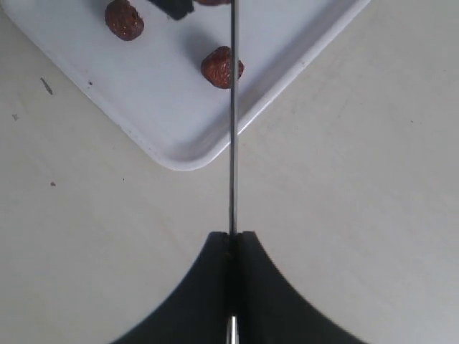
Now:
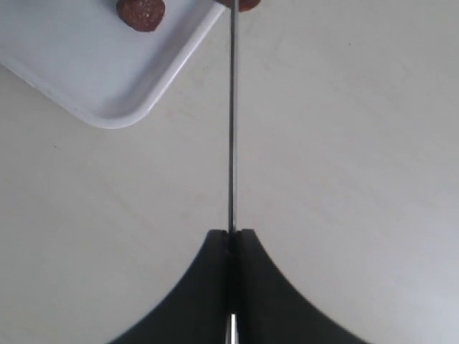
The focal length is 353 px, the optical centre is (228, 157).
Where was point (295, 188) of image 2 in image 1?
[343, 252]
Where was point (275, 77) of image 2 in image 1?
[335, 142]
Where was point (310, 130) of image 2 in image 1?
[364, 198]
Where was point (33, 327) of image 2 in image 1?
out of view
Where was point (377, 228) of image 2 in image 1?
[422, 307]
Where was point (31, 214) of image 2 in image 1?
[90, 238]
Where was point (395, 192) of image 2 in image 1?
[444, 272]
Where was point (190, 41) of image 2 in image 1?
[261, 101]
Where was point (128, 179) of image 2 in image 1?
[182, 218]
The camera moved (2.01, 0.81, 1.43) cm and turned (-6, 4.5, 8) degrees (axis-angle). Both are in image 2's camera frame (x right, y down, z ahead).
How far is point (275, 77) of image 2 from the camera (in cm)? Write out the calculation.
In image 1: (335, 142)
Lens distortion: small
With the camera's turn undone = (335, 142) rotated by (6, -4.5, -8) degrees = (301, 93)
Parallax in x = 301 - 275 = 26 px
Pixels from centre = 301 - 228 = 73 px
Depth = (focal length × move right - pixels from centre × move ahead) / parallax = (353 × 2.01 - 73 × 1.43) / 26 = (709.53 - 104.39) / 26 = 605.14 / 26 = 23.3 cm
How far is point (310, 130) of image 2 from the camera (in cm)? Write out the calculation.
In image 1: (364, 198)
Lens distortion: small
With the camera's turn undone = (364, 198) rotated by (6, -4.5, -8) degrees = (334, 144)
Parallax in x = 334 - 310 = 24 px
Pixels from centre = 334 - 228 = 106 px
Depth = (focal length × move right - pixels from centre × move ahead) / parallax = (353 × 2.01 - 106 × 1.43) / 24 = (709.53 - 151.58) / 24 = 557.95 / 24 = 23.2 cm
